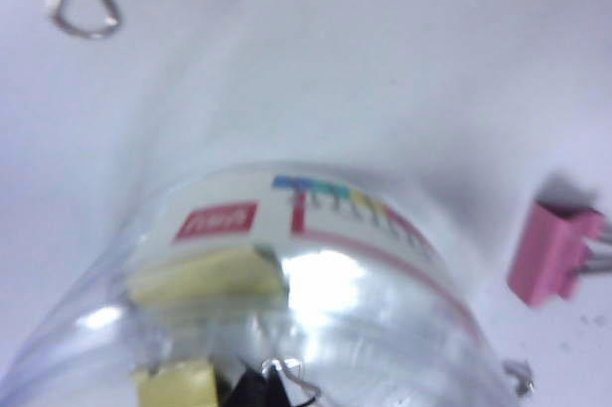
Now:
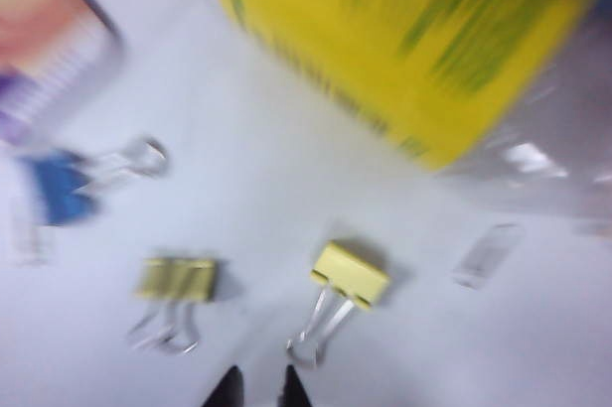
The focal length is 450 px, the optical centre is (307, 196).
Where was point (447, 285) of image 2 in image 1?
out of view
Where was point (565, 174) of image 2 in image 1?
out of view
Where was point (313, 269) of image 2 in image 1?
out of view
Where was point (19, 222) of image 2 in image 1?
out of view
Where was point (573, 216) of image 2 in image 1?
out of view
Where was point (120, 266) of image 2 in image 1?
out of view
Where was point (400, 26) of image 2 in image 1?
out of view
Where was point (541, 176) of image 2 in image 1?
out of view
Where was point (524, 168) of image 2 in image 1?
out of view
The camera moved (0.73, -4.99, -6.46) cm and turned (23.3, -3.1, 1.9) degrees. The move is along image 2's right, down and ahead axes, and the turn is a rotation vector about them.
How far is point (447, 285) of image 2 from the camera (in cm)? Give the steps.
In image 1: out of view, so can't triangulate
Depth by eye ~ 17.1 cm
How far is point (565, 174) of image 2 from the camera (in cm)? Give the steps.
In image 1: out of view, so can't triangulate
Depth by eye ~ 16.7 cm
